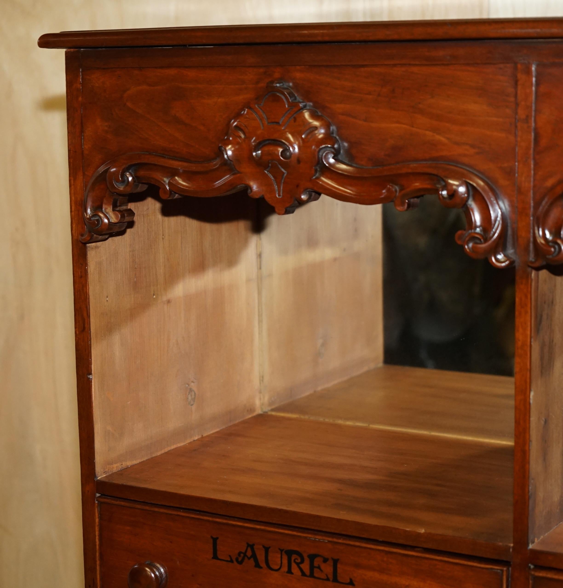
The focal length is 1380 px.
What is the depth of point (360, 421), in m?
1.526
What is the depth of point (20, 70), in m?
1.635
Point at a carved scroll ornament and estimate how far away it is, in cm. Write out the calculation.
Location: (295, 176)
Opposite edges: (104, 164), (492, 188)
Span in pixels = sqrt((492 - 104)^2 + (188 - 164)^2) = 389 px
Real span: about 33.9 cm
Depth = focal length * real span / span in pixels = 1380 * 33.9 / 389 = 120.3 cm
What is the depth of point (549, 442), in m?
1.198
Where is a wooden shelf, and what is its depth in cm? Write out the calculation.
Location: (358, 462)
Opposite edges: (99, 480), (510, 457)
Span in pixels = sqrt((510 - 99)^2 + (480 - 457)^2) = 412 px
Real span: about 41.4 cm
Depth = focal length * real span / span in pixels = 1380 * 41.4 / 412 = 138.7 cm
